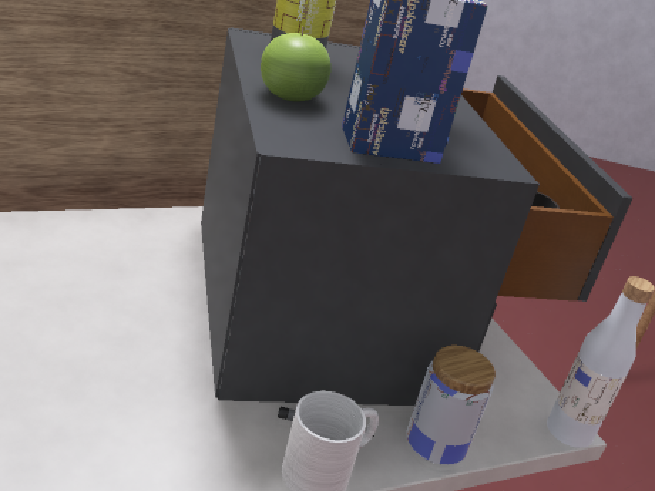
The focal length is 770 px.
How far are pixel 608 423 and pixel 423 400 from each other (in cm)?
147.9

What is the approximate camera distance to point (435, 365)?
0.87 meters

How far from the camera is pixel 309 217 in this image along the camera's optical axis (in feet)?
2.65

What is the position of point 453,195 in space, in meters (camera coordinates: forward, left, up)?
(0.825, -0.134, 0.053)

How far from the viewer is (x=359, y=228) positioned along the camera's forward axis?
0.83m

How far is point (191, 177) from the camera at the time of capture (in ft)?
4.50

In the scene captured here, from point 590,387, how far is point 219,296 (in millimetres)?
460

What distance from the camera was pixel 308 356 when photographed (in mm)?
910

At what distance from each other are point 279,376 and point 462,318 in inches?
8.91

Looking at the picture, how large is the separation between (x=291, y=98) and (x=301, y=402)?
33.9cm

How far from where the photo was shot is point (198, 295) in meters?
1.09

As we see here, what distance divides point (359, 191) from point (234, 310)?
195 mm

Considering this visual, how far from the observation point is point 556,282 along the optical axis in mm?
936

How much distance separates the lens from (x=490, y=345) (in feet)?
3.72

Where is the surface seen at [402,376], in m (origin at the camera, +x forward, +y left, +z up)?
(0.954, -0.091, -0.161)

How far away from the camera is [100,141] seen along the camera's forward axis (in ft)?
4.15

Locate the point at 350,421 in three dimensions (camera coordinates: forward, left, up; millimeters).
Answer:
(843, -25, -191)
